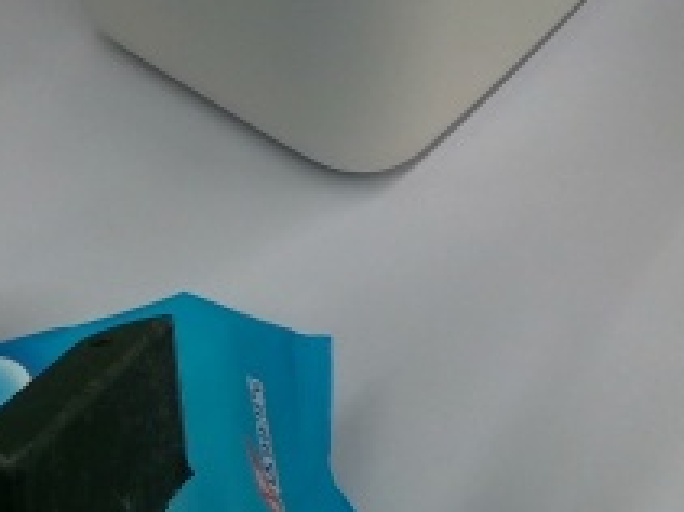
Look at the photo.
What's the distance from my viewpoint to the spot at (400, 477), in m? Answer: Estimated at 0.203 metres.
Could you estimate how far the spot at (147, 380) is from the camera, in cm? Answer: The camera is 8.8 centimetres from the spot at (147, 380).
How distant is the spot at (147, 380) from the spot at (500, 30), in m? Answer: Somewhere around 0.219 metres.
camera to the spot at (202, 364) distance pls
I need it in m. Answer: 0.160 metres, roughly.
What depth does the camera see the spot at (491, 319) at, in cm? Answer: Close to 23.5 centimetres.
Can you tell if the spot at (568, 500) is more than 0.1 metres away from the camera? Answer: yes
